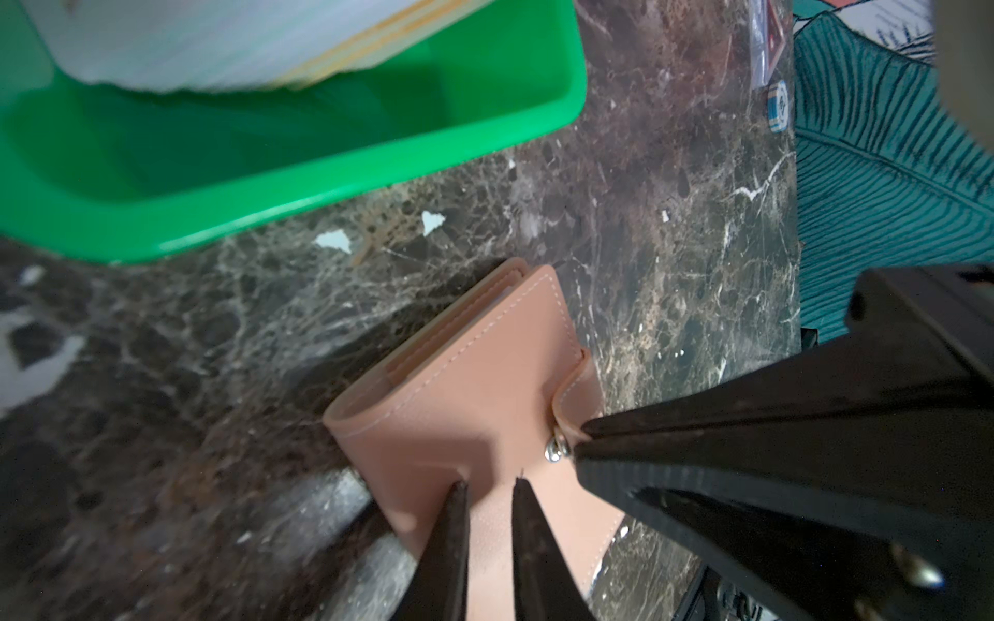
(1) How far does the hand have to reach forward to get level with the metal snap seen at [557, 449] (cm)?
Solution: 2.0 centimeters in the pointing direction.
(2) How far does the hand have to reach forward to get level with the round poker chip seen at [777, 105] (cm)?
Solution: 27.2 centimeters in the pointing direction.
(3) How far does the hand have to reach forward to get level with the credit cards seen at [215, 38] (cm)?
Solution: 0.6 centimeters in the pointing direction.
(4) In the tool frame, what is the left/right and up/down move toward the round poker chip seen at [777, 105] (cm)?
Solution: It's 25.4 centimeters right and 9.3 centimeters up.
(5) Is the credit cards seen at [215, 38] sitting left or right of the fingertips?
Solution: Going by the photo, left.
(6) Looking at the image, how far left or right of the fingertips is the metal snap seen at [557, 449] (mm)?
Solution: Should be 24 millimeters right.
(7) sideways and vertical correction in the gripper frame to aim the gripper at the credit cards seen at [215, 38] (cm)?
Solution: Move 4.2 centimeters left and 9.8 centimeters up.
